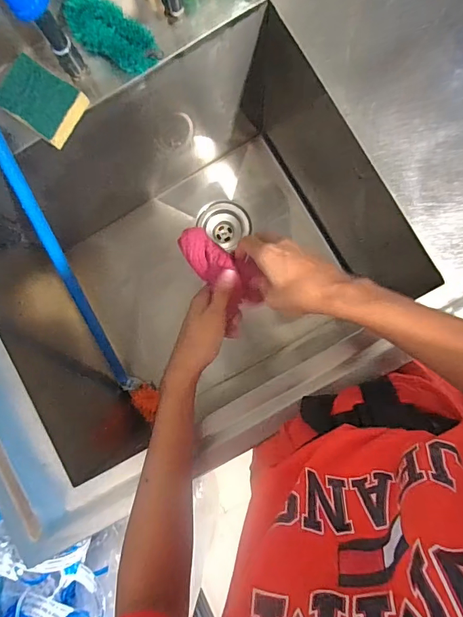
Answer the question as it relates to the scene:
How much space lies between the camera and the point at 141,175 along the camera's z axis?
79.4 cm

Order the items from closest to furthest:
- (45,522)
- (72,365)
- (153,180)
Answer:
1. (45,522)
2. (72,365)
3. (153,180)

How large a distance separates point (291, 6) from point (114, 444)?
2.242 feet

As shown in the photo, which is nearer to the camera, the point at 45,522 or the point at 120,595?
the point at 120,595

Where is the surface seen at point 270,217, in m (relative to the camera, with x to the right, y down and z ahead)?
(0.082, -0.193, 0.867)

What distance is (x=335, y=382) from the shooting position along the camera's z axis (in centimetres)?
49.3

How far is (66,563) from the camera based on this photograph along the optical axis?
59.1 centimetres

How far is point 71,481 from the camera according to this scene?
0.496 metres

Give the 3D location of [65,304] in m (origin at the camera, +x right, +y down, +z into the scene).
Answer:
(-0.341, -0.008, 0.812)

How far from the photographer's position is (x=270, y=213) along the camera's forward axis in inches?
34.09

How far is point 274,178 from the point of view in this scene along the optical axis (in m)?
0.854

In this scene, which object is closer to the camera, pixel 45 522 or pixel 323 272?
pixel 323 272

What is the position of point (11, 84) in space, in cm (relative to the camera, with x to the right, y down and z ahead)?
(-28.1, -28.5, 50.1)

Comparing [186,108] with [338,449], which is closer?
[338,449]

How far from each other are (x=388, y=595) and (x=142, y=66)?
58.6cm

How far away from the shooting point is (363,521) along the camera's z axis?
29.1 centimetres

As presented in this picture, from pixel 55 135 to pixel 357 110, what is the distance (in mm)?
380

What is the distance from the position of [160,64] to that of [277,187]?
1.267 ft

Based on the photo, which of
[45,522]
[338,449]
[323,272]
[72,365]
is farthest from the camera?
[72,365]

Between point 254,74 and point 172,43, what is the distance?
143mm

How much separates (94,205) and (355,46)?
20.22 inches

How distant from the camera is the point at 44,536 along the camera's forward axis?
48.4cm

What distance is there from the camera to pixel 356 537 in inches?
11.16
